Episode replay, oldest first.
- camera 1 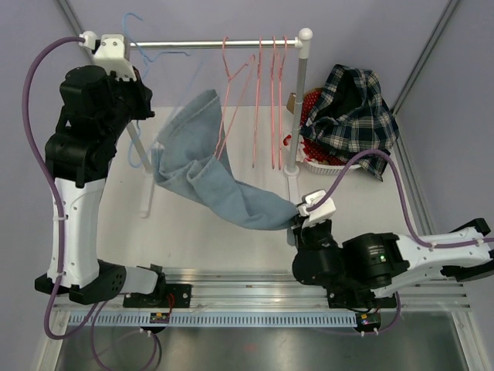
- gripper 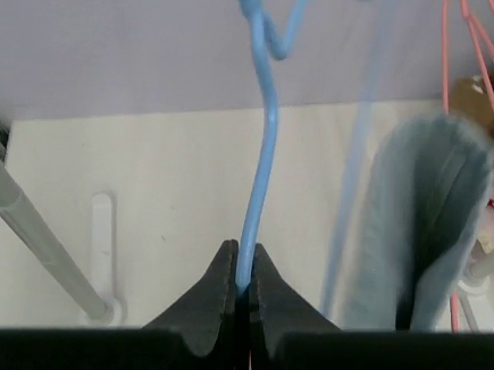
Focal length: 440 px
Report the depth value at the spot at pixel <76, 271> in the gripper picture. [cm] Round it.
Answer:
44 centimeters
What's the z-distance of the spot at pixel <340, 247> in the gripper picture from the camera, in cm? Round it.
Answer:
67 centimeters
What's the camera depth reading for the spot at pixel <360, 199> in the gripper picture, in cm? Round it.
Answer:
71 centimeters
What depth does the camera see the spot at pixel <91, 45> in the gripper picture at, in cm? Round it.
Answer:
63 centimeters
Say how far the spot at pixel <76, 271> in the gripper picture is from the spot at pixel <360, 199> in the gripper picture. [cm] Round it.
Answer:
45 centimeters
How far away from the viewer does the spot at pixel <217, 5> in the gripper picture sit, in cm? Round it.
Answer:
60 centimeters
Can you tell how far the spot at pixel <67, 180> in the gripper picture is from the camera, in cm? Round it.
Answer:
70 centimeters
